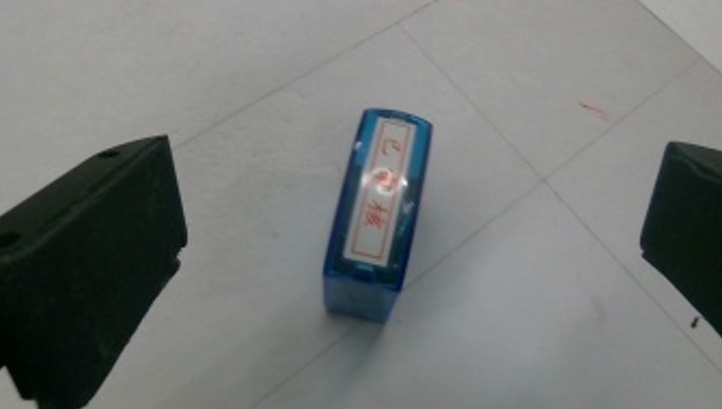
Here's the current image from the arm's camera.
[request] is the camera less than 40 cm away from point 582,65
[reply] yes
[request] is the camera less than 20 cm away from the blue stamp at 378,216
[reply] yes
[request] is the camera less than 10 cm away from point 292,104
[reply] no
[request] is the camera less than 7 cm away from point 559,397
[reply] no
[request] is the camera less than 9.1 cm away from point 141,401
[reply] no
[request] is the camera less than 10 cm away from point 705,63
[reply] no
